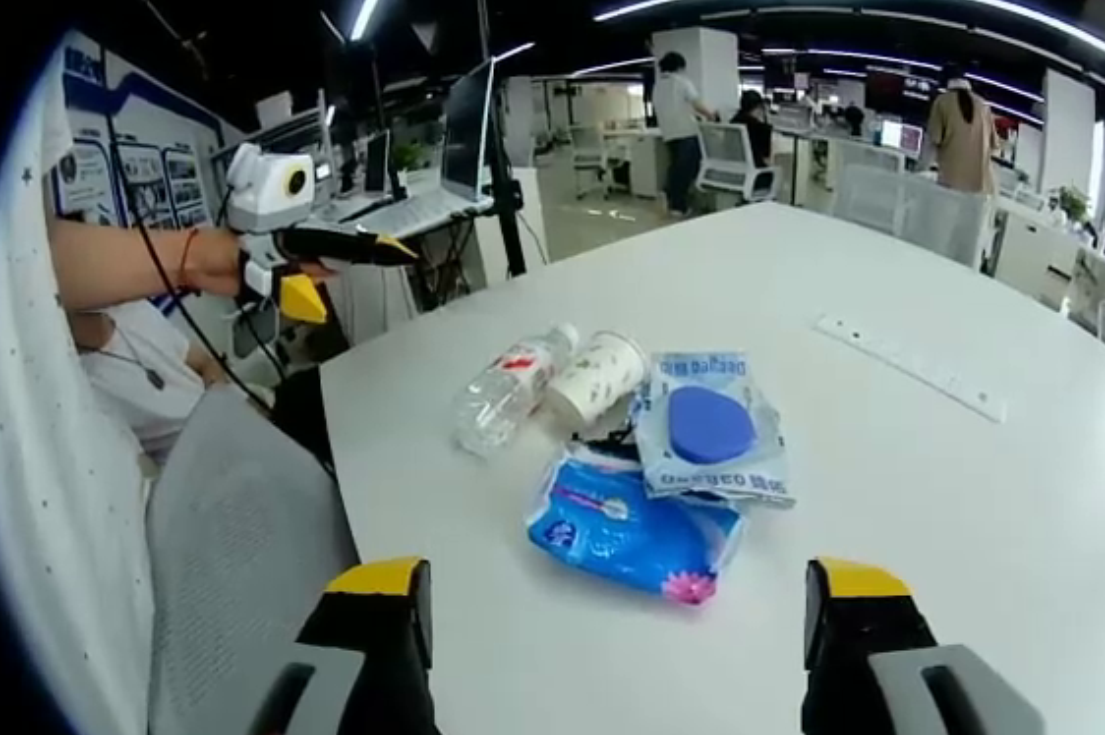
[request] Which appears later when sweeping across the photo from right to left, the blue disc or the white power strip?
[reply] the blue disc
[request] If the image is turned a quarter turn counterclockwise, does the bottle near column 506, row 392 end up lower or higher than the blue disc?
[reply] lower
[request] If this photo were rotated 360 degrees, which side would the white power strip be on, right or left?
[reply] right
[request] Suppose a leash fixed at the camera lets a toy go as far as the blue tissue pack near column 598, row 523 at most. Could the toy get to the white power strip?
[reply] no
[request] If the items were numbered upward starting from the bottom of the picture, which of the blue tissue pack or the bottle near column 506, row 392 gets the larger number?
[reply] the bottle
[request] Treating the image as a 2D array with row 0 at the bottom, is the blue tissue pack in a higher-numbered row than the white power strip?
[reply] no
